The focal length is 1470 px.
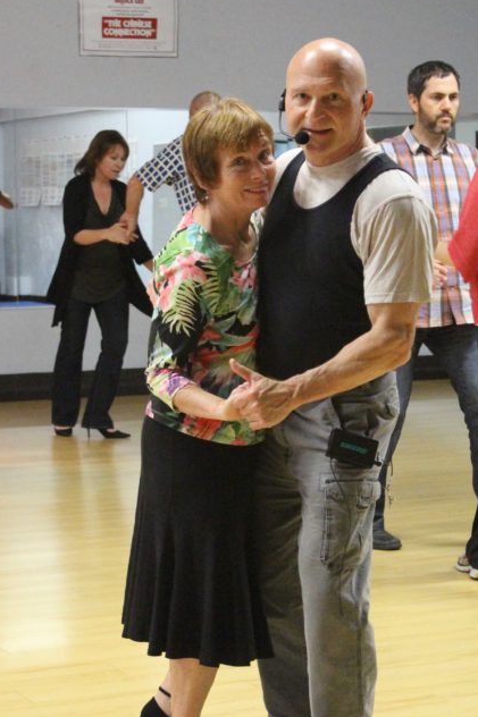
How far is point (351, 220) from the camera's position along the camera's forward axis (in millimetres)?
2792

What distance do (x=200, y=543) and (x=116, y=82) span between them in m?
7.52

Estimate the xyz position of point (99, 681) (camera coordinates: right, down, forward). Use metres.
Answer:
(-0.37, 0.85, 3.87)

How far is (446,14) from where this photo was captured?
36.0 feet

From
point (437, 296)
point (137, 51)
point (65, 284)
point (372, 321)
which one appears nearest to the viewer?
point (372, 321)

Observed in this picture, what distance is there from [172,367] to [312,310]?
11.5 inches

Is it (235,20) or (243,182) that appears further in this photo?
(235,20)

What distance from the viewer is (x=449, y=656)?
4.07m

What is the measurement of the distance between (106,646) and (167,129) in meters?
6.65

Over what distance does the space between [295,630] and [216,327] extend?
0.70 meters

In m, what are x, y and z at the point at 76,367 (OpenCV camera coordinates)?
(-0.90, 0.05, 8.18)

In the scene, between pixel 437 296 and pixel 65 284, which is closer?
pixel 437 296

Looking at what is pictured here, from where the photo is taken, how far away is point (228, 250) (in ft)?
9.61

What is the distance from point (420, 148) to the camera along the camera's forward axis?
5394 millimetres

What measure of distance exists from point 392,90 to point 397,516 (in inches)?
219

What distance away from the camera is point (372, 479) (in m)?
2.89

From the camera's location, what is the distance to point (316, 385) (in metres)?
2.73

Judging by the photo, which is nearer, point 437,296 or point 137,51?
point 437,296

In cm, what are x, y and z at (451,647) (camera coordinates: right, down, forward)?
(60, 82, 416)

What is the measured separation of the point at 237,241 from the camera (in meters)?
2.95

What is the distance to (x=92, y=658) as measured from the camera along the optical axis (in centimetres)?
408

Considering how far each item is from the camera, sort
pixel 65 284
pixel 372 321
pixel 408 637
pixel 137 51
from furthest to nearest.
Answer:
pixel 137 51 > pixel 65 284 > pixel 408 637 > pixel 372 321

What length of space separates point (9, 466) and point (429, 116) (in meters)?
3.04
